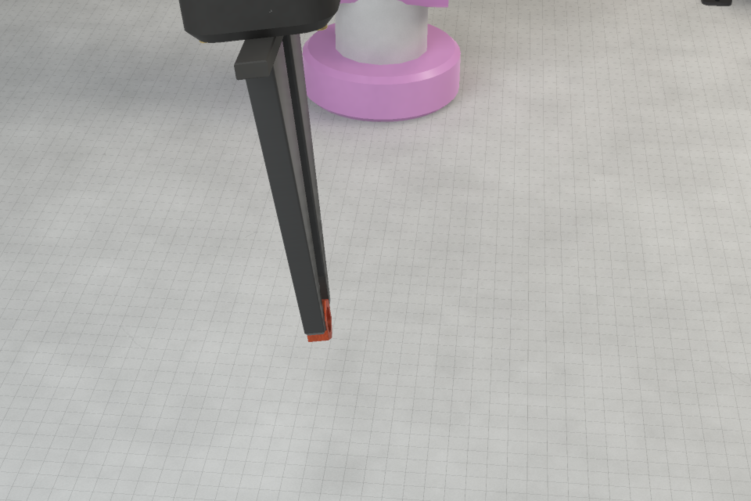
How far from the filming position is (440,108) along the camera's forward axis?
105.9cm

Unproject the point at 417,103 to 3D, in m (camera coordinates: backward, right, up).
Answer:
(-1.043, 0.029, 0.103)

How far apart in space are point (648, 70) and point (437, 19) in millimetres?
184

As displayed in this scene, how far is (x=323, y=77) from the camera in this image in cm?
104.5

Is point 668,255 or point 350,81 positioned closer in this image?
point 668,255

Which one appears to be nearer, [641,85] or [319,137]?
[319,137]

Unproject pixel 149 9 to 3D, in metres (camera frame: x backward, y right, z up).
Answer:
(-1.218, -0.186, 0.198)

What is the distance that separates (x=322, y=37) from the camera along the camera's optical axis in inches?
42.81

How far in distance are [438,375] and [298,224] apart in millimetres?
263

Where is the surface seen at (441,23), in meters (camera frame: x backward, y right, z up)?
(-1.200, 0.054, 0.184)

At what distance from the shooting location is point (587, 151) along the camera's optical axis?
1014 millimetres

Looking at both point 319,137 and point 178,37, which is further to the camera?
point 178,37

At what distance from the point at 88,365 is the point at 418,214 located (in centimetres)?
24.5

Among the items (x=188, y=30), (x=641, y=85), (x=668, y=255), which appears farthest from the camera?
(x=641, y=85)

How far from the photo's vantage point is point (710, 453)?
2.430 feet

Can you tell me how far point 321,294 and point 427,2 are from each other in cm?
46.8

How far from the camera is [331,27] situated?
43.45 inches

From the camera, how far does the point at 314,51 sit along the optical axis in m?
1.066

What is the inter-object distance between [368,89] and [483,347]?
28.0 centimetres

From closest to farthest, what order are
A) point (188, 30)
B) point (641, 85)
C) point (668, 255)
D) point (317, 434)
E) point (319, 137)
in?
point (188, 30), point (317, 434), point (668, 255), point (319, 137), point (641, 85)

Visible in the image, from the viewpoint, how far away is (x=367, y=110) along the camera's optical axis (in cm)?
104.1

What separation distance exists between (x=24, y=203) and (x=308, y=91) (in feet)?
0.757

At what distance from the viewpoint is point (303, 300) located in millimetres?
573
